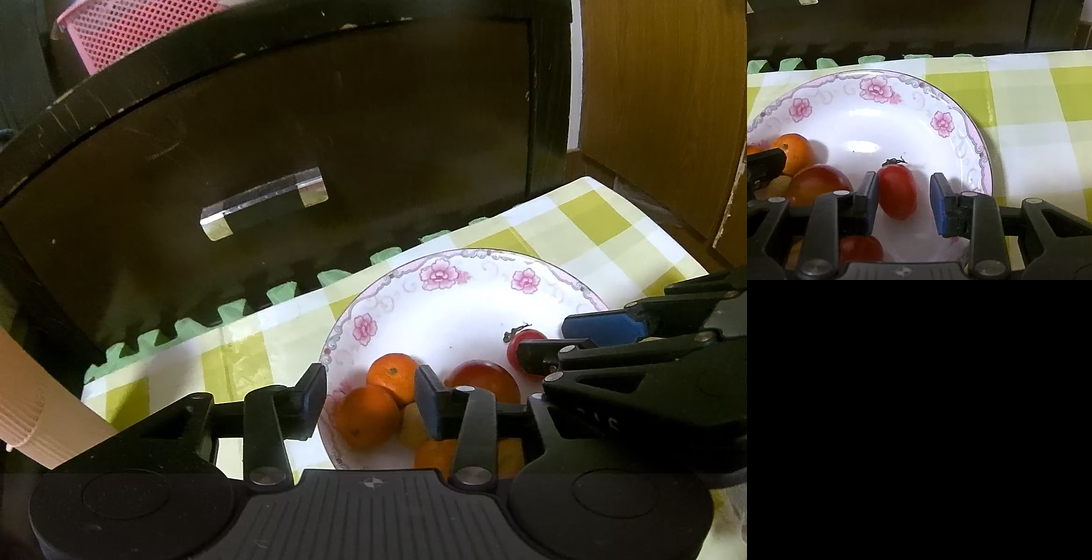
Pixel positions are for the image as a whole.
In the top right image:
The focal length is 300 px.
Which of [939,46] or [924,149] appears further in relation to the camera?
[939,46]

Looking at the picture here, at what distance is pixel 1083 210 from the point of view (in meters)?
0.18

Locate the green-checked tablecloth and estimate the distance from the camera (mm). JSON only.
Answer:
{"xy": [1079, 121], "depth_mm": 215}

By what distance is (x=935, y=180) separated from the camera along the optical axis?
0.13 metres

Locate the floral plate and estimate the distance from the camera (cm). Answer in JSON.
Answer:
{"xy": [876, 89], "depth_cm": 22.5}

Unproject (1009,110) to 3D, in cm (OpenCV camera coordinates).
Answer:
(7.2, -2.2, 23.0)

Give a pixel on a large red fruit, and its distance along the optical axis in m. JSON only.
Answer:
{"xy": [817, 185], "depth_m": 0.160}

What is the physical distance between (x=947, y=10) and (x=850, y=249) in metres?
0.20

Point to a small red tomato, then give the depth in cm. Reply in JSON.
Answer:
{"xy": [897, 190], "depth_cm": 14.4}

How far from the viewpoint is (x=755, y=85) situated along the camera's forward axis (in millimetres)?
276

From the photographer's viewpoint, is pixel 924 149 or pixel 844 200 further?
pixel 924 149

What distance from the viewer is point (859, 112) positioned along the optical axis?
22.9cm

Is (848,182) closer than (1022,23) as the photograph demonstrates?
Yes

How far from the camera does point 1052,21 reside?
9.13 inches

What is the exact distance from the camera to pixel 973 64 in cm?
25.9

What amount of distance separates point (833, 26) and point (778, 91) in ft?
0.28

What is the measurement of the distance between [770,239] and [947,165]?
0.14 m

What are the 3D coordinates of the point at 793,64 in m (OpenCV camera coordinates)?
(-0.135, -0.079, 0.289)

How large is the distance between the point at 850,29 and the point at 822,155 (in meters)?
0.13

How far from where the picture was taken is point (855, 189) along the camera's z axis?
0.657 ft

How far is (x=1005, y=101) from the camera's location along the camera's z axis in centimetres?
23.5
